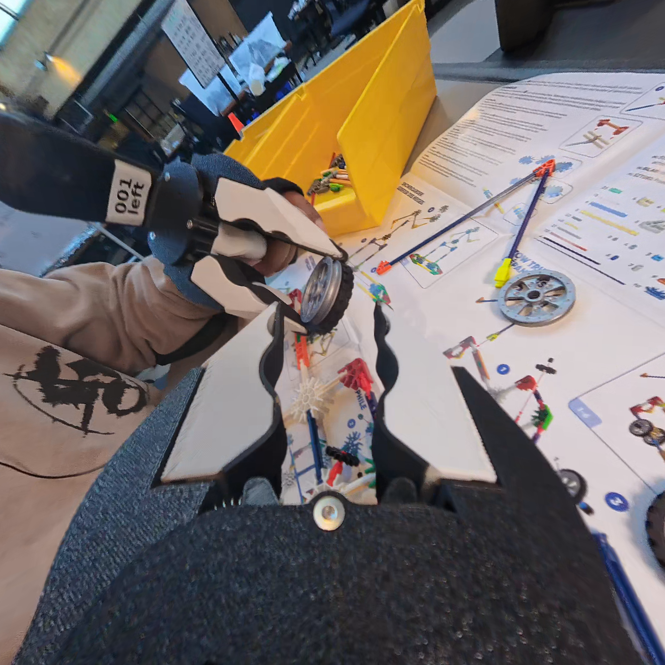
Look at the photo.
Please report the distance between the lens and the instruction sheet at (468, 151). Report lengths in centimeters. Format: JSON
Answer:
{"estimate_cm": 28.5}
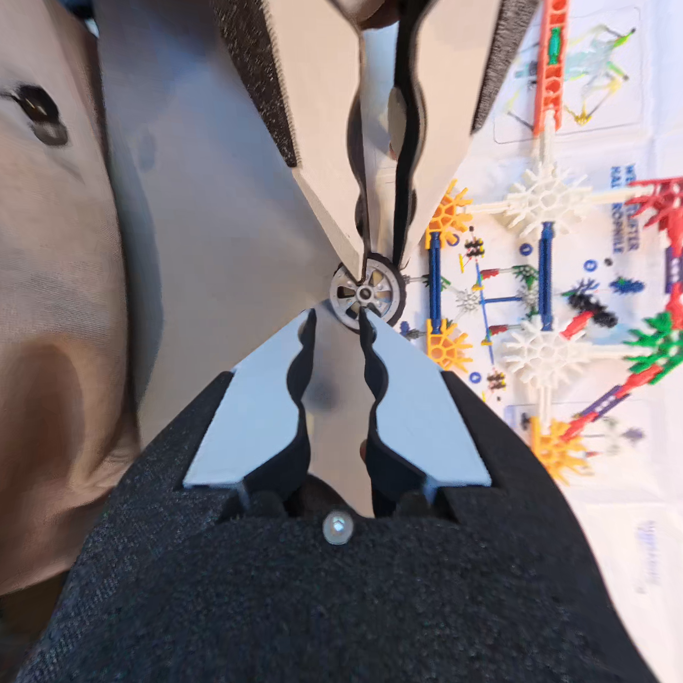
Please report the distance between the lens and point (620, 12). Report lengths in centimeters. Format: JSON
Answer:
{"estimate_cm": 14.1}
